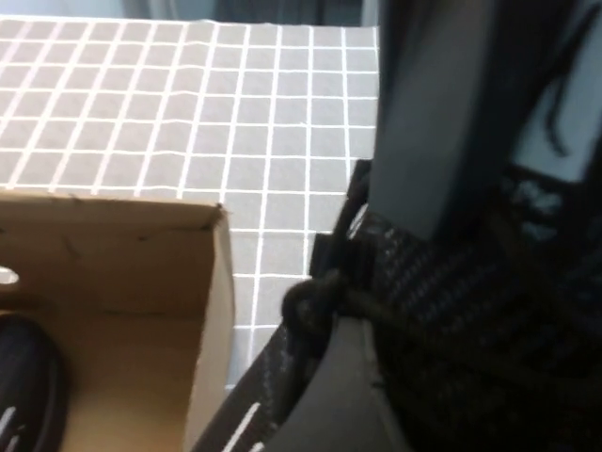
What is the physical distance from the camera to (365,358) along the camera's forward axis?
0.305 ft

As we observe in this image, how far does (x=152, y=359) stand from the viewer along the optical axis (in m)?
0.41

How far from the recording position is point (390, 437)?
0.07 m

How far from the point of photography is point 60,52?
2.148 ft

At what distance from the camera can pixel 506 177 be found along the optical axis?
3.52 inches

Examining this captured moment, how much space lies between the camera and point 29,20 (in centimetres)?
69.6

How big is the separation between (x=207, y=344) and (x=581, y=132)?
9.70 inches

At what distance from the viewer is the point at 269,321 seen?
0.43 m

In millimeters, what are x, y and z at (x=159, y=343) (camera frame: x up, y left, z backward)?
(-76, 101, -416)

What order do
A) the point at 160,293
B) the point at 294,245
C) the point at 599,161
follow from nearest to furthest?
the point at 599,161, the point at 160,293, the point at 294,245

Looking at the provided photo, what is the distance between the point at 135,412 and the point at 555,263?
348 millimetres

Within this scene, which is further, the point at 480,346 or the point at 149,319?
the point at 149,319

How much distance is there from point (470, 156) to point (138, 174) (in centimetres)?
48.2

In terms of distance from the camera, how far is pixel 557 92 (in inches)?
3.31

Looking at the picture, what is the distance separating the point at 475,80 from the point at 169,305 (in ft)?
1.20

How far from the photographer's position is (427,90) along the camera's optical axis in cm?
8.9

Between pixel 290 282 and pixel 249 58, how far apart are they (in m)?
0.31

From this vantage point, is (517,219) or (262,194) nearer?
(517,219)

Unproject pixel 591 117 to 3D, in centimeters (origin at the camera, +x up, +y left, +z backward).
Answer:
(1.8, -4.3, -8.4)

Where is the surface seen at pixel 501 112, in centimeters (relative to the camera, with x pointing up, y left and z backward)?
(1.8, -2.9, -8.3)

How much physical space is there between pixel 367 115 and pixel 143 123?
0.23m

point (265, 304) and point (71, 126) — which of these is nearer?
point (265, 304)

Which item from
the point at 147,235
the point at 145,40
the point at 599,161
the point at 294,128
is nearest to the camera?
the point at 599,161
